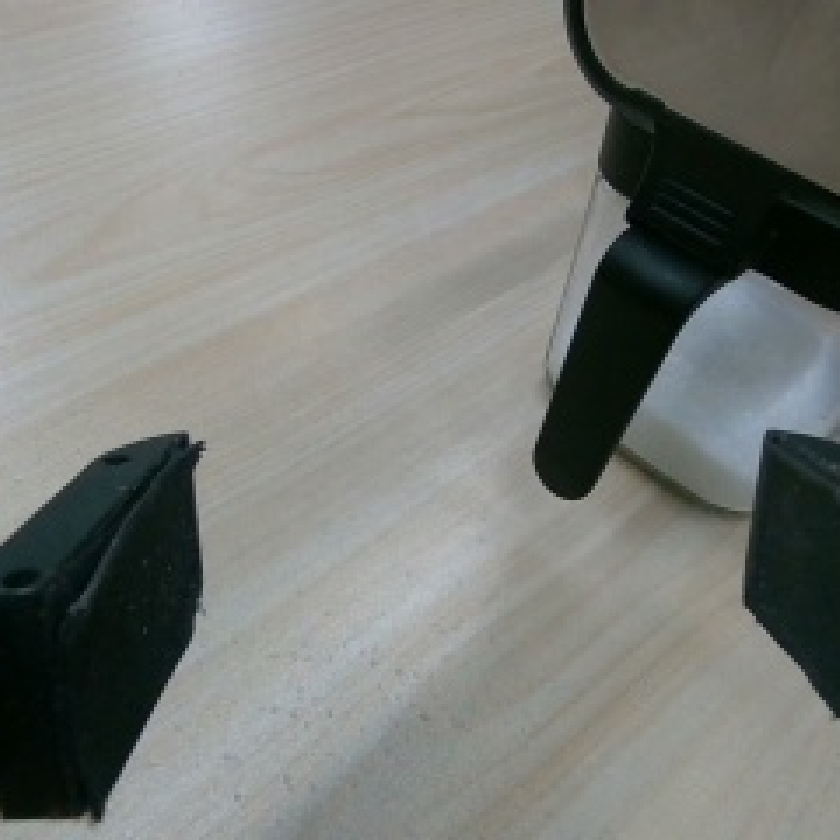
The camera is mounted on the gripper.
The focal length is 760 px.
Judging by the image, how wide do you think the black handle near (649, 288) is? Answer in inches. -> 0.6 inches
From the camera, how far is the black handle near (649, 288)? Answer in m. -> 0.131 meters
